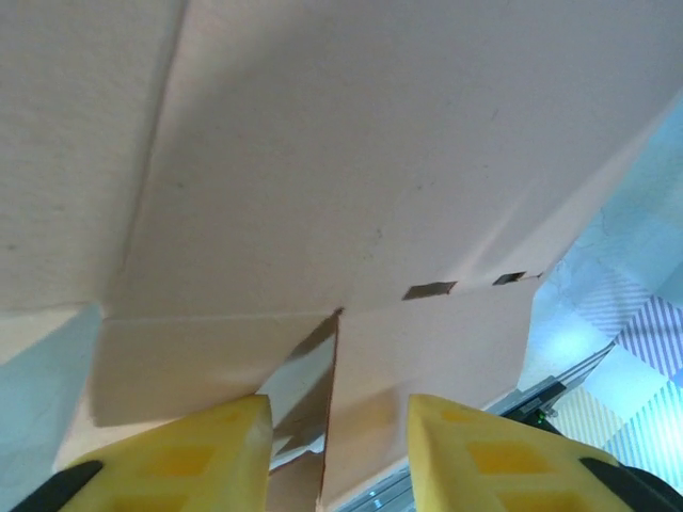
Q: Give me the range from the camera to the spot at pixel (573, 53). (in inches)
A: 3.7
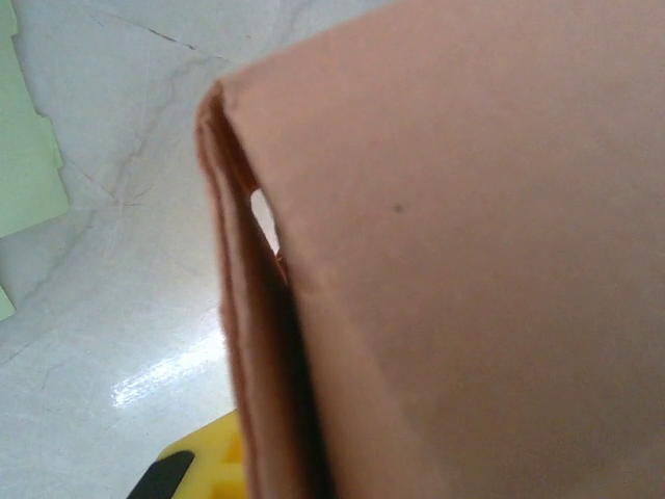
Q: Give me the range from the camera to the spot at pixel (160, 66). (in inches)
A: 6.3
